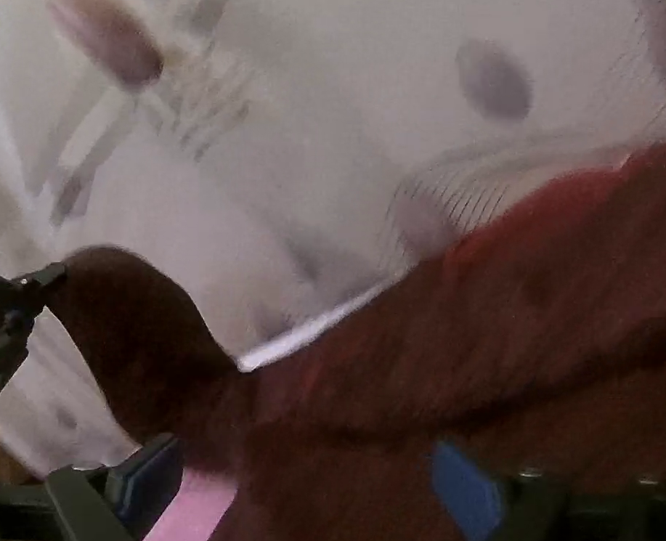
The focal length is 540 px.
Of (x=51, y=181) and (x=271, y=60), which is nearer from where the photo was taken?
(x=271, y=60)

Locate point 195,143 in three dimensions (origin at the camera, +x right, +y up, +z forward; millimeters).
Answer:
(-138, 130, 526)

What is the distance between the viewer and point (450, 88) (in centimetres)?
42.3

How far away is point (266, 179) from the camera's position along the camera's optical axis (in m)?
0.52

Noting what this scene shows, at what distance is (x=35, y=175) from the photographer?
654mm

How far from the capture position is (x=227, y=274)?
62.5 centimetres

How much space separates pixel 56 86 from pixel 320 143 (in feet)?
1.13

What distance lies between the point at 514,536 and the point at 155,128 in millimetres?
560

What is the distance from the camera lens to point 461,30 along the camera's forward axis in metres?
0.39

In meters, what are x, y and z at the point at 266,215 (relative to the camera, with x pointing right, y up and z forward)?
(-0.067, 0.057, 0.546)

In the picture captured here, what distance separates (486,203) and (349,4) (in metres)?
0.21

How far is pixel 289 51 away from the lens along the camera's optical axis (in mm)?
451

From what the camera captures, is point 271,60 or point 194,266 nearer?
point 271,60

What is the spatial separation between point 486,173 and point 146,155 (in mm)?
363

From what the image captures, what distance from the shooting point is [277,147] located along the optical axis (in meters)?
0.50

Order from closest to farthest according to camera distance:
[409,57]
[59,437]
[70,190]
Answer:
[409,57] < [70,190] < [59,437]

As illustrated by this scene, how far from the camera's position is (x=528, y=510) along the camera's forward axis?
77 millimetres
